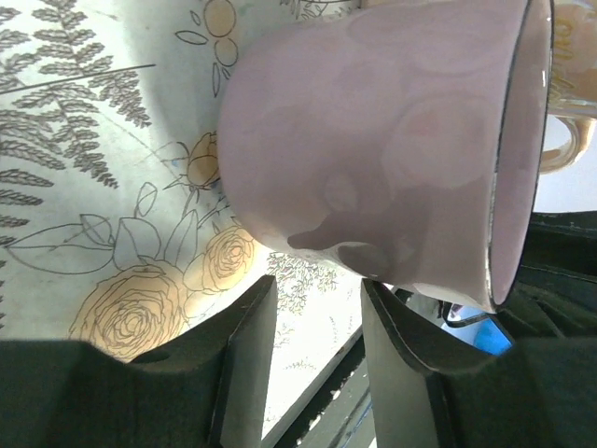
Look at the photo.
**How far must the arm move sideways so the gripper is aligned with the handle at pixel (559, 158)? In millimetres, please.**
About 125 millimetres right.

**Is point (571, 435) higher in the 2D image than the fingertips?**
No.

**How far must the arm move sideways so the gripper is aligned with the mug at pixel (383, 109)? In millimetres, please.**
About 15 millimetres right.

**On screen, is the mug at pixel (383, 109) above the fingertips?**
Yes.

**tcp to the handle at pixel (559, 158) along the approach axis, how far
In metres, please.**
Roughly 0.082 metres ahead of the tips.

